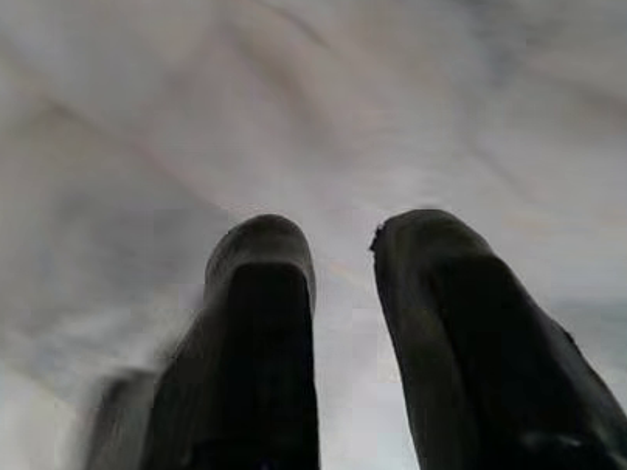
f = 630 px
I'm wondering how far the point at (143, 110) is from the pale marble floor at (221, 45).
I'd say 10.7 centimeters.
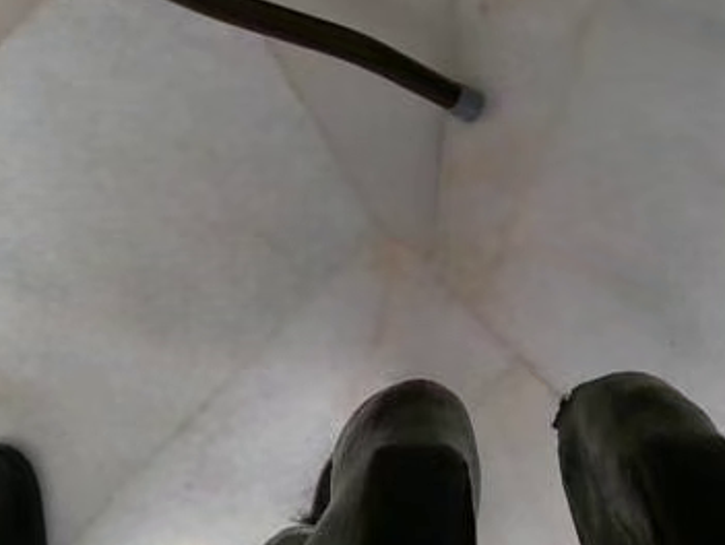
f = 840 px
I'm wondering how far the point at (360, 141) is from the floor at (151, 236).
I'd say 17.6 centimeters.
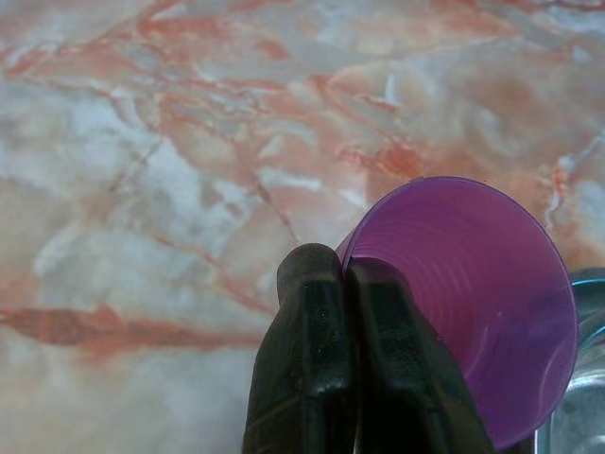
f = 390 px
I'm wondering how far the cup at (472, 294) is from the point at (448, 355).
I'd say 8.6 centimeters.
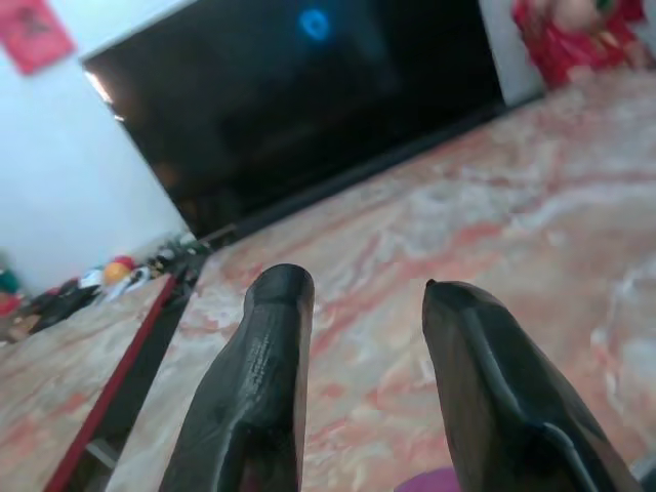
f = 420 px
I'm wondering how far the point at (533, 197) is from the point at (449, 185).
I'd say 16.2 centimeters.
